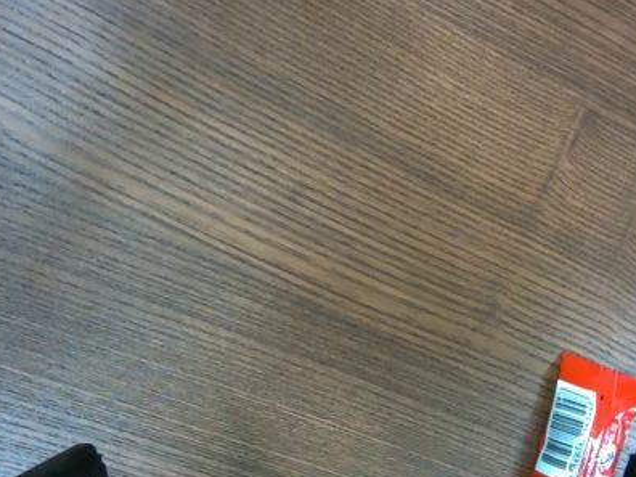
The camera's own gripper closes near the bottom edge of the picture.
What distance is the red stick pack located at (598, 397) from the robot's fingertips, in cm? Digits only.
=> 12.0
